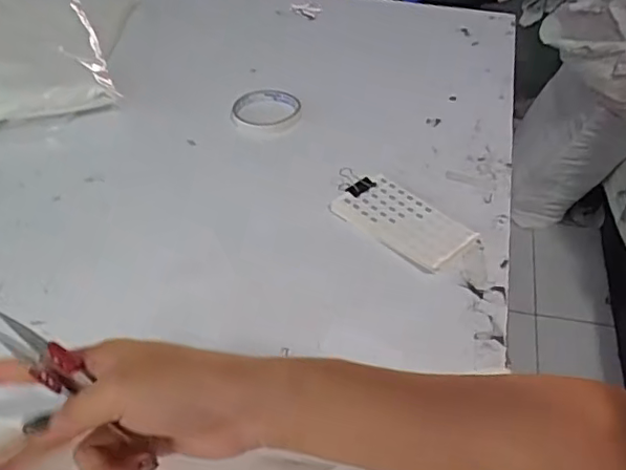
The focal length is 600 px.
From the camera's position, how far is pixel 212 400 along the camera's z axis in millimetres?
306

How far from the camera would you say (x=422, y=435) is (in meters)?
0.322

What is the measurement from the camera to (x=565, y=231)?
172.6 cm

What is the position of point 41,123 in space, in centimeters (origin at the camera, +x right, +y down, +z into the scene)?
(-30.9, -12.6, 75.5)

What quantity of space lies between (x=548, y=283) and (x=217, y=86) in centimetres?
101.9

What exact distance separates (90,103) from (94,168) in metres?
0.098

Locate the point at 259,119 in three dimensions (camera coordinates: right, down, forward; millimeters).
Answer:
(-65, -146, 804)

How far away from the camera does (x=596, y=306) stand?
1.547 m

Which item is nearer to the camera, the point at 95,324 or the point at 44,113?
the point at 95,324

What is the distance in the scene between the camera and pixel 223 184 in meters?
0.678

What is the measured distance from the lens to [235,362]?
31.9cm

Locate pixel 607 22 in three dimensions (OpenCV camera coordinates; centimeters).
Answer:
(76.1, -54.7, 153.3)

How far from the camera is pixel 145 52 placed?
1071mm

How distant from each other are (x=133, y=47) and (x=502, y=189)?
690 millimetres

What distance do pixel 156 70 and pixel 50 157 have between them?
41.3cm

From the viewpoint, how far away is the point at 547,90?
1865mm

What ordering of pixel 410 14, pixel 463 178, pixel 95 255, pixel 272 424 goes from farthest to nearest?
pixel 410 14
pixel 463 178
pixel 95 255
pixel 272 424

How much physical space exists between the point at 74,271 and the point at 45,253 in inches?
1.54

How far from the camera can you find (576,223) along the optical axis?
1818 mm

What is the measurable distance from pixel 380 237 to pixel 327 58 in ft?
1.627

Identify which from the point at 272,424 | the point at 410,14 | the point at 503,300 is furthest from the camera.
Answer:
the point at 410,14

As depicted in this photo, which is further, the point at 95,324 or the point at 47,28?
the point at 47,28
